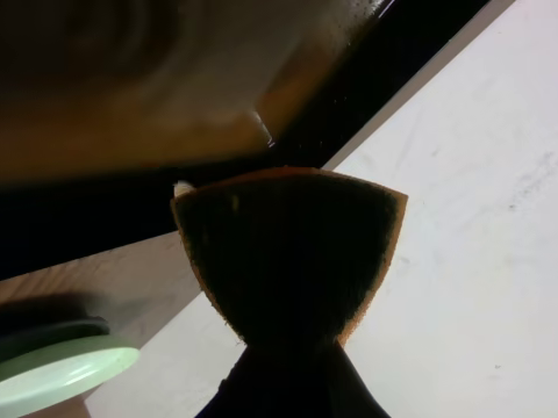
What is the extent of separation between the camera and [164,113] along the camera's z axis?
18.3 cm

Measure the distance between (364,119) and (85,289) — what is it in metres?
0.28

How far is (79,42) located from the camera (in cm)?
12.7

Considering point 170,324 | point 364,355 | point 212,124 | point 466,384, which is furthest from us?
point 170,324

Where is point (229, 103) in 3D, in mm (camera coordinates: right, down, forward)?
(-27, -57, 207)

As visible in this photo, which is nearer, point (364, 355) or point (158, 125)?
point (158, 125)

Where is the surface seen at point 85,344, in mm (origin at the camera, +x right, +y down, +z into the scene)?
(-188, 132, 371)

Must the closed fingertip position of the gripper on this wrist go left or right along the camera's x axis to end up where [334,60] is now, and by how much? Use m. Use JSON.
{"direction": "right", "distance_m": 0.031}

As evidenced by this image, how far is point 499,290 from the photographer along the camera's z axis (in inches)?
14.65

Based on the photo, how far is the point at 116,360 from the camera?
486mm

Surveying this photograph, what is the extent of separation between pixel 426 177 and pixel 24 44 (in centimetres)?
36.5

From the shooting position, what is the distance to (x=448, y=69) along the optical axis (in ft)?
1.20

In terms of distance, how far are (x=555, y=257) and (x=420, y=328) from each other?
0.16 meters

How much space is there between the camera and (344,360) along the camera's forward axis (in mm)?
72

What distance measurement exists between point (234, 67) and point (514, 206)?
0.30 metres

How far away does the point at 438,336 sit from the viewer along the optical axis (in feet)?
1.37

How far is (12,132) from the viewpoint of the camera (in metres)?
0.14

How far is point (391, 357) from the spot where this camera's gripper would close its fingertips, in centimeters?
40.9

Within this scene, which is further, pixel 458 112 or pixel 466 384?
pixel 466 384

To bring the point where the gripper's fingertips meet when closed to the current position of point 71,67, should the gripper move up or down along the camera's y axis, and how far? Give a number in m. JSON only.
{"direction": "up", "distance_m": 0.083}

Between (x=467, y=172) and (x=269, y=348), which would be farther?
(x=467, y=172)

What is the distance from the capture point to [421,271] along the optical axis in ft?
1.36

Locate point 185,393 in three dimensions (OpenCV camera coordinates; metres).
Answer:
(-0.196, 0.387, 0.795)

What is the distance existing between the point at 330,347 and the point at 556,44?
36.5 cm

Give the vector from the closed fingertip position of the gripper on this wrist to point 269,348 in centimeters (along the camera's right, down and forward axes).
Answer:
(-0.5, -0.6, -1.9)

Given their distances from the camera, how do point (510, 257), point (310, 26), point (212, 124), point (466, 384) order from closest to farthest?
point (310, 26) → point (212, 124) → point (510, 257) → point (466, 384)

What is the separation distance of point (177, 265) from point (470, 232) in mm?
322
